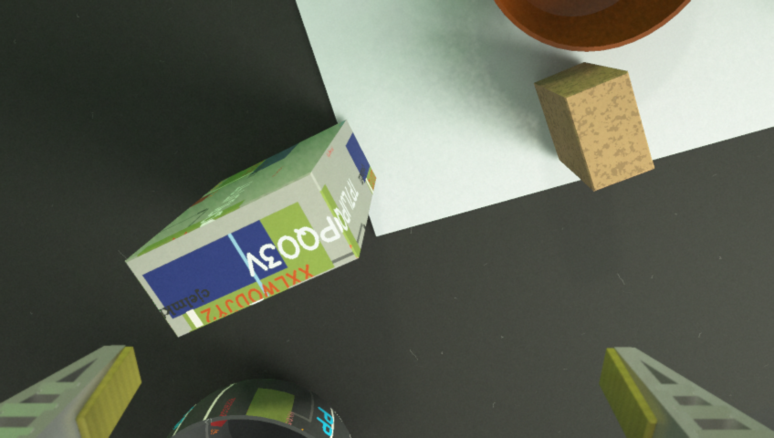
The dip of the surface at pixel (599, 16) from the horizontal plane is 53°.
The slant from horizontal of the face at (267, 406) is 88°.
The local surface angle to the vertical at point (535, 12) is 36°.
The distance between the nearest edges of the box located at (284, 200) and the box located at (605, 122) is 11.7 centimeters.
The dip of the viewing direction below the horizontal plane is 70°.
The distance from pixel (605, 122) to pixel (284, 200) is 16.8 centimeters.
